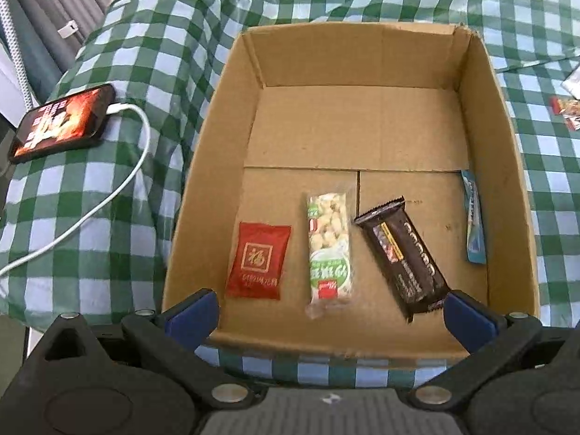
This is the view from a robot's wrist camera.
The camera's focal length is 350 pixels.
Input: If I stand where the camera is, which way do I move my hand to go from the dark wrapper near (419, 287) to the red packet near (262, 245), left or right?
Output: left
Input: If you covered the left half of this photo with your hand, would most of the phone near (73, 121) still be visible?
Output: no
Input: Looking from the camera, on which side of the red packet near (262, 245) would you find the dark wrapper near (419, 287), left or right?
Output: right
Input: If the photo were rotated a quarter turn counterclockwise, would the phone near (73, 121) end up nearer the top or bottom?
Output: bottom
